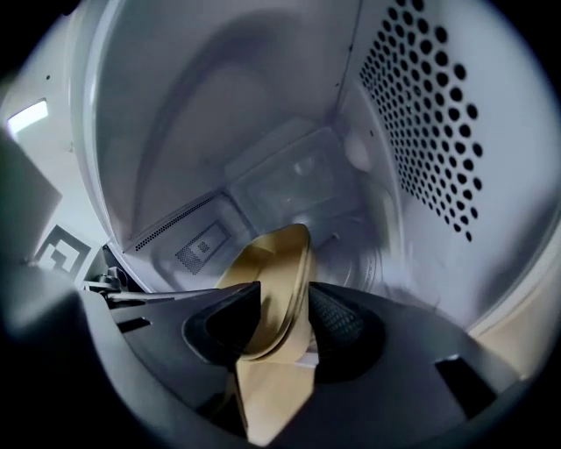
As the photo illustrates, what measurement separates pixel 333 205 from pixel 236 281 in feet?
0.782

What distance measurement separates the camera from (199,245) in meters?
0.256

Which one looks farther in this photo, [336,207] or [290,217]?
[290,217]

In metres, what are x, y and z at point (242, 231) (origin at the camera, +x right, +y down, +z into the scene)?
(-0.109, 0.029, 0.356)

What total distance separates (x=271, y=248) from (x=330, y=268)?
0.305 ft

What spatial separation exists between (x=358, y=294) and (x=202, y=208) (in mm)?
307

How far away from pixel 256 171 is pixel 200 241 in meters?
0.200

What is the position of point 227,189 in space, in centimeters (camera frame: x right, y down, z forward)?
(-14.2, -8.2, 32.7)

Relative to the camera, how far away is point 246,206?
35.1cm

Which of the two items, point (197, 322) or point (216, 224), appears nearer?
point (197, 322)

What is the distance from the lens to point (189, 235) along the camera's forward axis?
9.37 inches

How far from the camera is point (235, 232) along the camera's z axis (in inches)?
13.53

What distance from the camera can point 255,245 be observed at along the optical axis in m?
0.215

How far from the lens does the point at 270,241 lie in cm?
19.9

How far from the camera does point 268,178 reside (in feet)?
0.965

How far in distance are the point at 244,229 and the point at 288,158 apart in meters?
0.219

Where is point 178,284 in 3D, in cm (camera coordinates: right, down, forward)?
(-17.9, 11.0, 18.2)

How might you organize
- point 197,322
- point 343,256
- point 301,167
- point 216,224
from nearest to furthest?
point 197,322
point 343,256
point 301,167
point 216,224

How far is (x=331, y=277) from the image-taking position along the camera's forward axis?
0.169m

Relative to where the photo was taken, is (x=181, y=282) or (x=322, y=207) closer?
(x=181, y=282)

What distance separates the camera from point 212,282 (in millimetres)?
247

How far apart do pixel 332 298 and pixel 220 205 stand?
0.321 meters

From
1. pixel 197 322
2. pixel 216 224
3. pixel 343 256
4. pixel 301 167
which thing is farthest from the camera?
pixel 216 224
